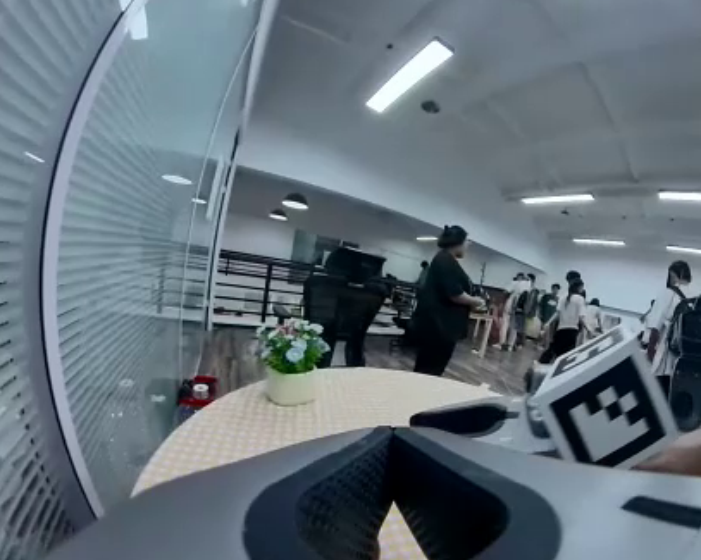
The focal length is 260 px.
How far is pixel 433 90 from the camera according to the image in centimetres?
300.5

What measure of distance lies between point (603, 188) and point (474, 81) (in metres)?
3.075

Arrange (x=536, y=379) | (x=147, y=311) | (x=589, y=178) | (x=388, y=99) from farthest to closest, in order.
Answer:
(x=589, y=178)
(x=388, y=99)
(x=147, y=311)
(x=536, y=379)

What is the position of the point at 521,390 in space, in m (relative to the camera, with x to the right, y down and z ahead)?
(2.038, 1.326, 2.562)

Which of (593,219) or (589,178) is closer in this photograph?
(589,178)

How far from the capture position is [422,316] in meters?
1.897

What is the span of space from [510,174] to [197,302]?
17.488 ft

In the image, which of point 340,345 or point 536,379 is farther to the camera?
point 340,345

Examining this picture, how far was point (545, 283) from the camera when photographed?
507.7cm

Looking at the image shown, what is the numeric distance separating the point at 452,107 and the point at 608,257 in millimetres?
4756

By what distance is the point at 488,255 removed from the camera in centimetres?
509.6

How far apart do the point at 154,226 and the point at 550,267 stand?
679.9cm

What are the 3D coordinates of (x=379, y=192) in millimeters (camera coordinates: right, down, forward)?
(432, -1367, 3938)

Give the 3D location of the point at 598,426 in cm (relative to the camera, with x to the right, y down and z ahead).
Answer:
(12.4, 7.3, 8.4)

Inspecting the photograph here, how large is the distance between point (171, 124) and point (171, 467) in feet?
2.682

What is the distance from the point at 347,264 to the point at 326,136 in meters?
2.928

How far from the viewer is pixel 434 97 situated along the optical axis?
3120 millimetres

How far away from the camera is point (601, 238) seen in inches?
162.33

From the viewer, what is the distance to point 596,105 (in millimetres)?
2027

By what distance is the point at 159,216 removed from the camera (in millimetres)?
740

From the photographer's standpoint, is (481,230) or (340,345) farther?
(481,230)

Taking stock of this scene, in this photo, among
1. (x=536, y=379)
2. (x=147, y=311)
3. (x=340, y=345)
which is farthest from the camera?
(x=340, y=345)

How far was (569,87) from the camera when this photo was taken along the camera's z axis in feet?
6.632
